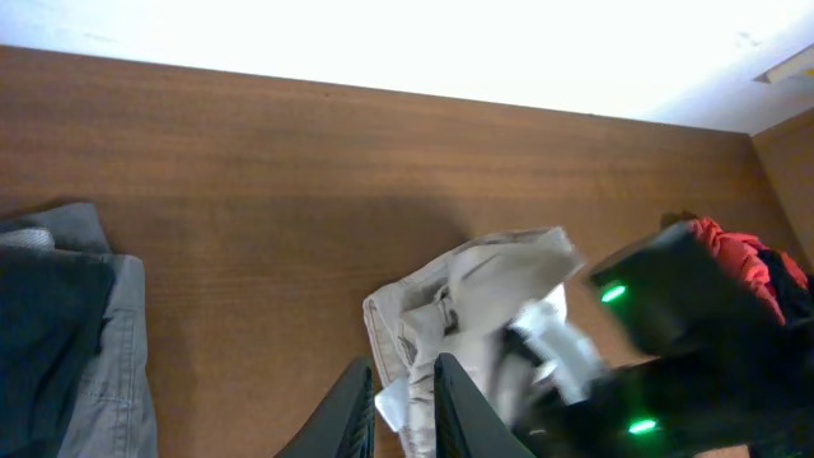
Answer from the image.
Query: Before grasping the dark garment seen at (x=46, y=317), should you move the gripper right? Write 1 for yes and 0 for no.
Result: 0
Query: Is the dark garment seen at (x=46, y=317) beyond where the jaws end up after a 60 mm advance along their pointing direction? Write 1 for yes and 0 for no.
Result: 1
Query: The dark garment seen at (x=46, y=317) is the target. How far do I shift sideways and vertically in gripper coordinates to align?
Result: 225 mm to the left, 89 mm down
